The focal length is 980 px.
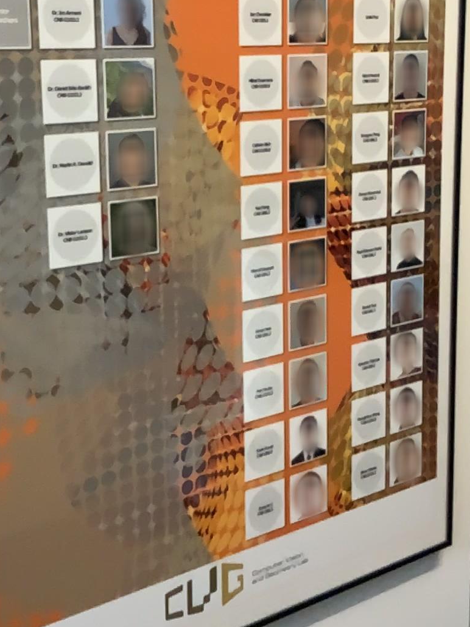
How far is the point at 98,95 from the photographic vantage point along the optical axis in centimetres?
117

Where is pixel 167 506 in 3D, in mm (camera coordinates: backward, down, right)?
(-1362, 261, -93)

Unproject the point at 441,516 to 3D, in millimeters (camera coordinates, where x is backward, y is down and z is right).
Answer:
(-1759, 343, 351)

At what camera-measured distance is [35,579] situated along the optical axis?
125 cm

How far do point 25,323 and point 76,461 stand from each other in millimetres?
199

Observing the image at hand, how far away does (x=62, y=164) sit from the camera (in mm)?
1157

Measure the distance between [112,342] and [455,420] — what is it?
0.73m

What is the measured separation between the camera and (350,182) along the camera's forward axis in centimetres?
145

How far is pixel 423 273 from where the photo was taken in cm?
160

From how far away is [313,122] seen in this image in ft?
4.54

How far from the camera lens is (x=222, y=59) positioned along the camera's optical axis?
49.8 inches

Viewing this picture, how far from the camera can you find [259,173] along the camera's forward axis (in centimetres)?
134

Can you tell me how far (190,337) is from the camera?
1.33 metres

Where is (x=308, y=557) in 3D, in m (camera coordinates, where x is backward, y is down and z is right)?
(-1.55, 0.37, 0.11)
